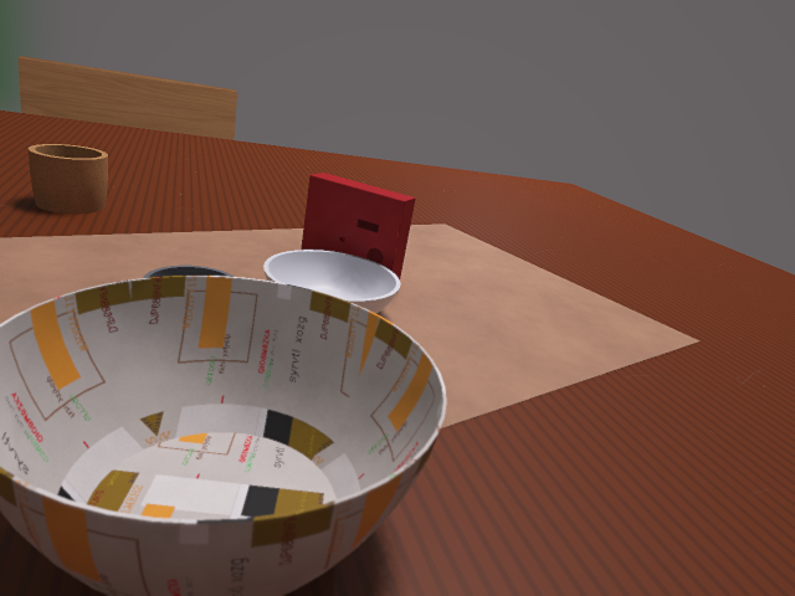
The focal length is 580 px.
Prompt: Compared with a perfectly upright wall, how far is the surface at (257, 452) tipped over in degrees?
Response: 90°

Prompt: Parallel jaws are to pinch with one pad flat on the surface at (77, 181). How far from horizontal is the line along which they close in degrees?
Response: 2°

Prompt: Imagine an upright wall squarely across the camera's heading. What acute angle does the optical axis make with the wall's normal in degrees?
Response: 22°

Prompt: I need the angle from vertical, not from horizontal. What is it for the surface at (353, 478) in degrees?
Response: 35°

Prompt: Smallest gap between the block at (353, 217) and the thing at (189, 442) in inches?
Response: 7 inches

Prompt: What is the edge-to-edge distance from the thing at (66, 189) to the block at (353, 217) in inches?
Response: 8 inches

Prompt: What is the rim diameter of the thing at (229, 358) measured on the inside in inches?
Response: 6 inches

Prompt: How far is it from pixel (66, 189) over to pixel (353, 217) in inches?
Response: 10 inches

